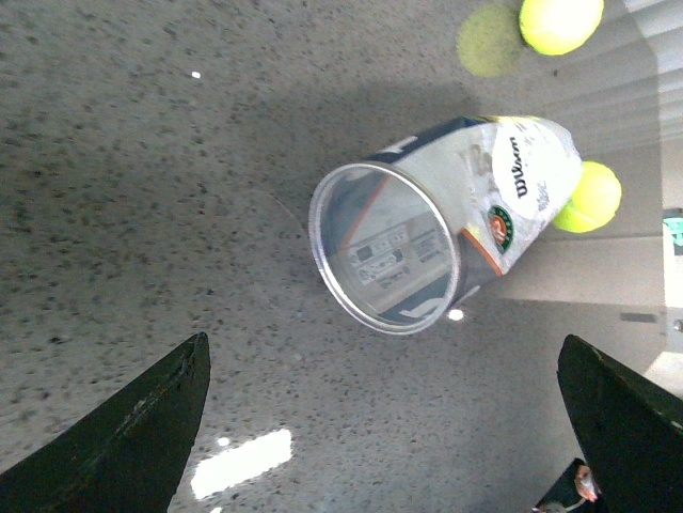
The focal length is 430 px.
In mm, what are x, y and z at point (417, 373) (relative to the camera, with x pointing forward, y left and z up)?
(265, -48, -69)

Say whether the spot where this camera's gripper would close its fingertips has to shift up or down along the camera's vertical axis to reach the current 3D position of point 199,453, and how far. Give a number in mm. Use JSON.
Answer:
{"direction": "down", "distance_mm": 52}

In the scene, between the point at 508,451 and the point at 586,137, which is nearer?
the point at 508,451

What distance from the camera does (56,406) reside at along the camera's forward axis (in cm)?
13.0

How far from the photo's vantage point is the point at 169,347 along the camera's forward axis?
0.505 ft

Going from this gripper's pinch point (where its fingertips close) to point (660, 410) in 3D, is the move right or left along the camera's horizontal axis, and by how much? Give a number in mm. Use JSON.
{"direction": "right", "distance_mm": 46}

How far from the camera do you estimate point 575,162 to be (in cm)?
29.2

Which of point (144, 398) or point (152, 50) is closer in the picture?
point (144, 398)

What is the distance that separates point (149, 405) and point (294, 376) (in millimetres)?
124

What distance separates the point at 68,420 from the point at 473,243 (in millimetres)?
159

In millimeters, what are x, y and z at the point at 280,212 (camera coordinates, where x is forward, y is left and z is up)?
(191, 27, 23)

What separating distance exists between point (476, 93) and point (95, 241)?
29.9 centimetres

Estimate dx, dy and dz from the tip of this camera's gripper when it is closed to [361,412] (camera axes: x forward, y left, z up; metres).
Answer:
(0.125, -0.002, -0.058)

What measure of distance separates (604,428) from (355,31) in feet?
0.727

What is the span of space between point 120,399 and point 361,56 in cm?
21.6

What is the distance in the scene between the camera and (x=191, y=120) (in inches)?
6.37

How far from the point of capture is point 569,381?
0.318ft

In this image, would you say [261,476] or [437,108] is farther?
[437,108]

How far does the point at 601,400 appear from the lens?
0.085 m

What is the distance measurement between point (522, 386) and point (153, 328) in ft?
1.126

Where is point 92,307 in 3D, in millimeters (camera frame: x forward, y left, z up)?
(136, 80, -14)

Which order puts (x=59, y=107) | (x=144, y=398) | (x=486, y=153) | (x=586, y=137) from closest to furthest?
(x=144, y=398), (x=59, y=107), (x=486, y=153), (x=586, y=137)

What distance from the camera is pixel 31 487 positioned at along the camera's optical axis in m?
0.058

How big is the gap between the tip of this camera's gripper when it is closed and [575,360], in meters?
0.044

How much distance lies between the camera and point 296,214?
198mm

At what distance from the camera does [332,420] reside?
0.694 ft

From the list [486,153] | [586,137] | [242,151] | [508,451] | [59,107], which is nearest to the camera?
[59,107]
